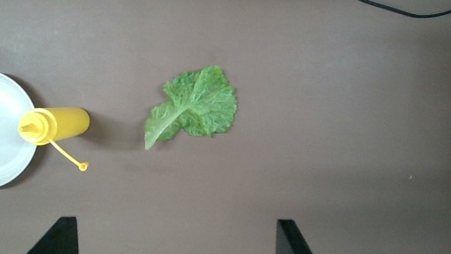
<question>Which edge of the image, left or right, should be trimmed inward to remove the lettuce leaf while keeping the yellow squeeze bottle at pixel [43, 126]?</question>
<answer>Right</answer>
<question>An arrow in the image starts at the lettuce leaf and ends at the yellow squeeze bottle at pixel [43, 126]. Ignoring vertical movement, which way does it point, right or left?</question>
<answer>Left</answer>
